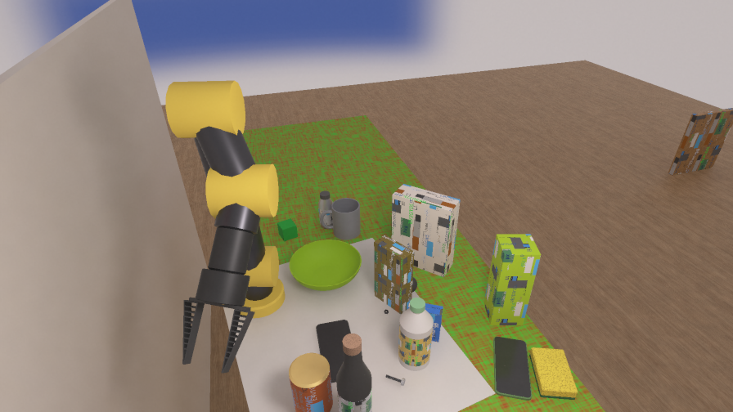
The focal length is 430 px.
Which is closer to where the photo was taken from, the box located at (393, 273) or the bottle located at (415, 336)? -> The bottle.
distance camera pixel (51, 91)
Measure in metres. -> 0.81m.
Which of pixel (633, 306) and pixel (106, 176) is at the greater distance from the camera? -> Pixel (633, 306).
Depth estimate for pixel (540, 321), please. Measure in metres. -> 2.11m.
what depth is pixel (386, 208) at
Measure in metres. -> 1.42m.
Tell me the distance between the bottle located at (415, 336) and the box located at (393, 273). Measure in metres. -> 0.18m.
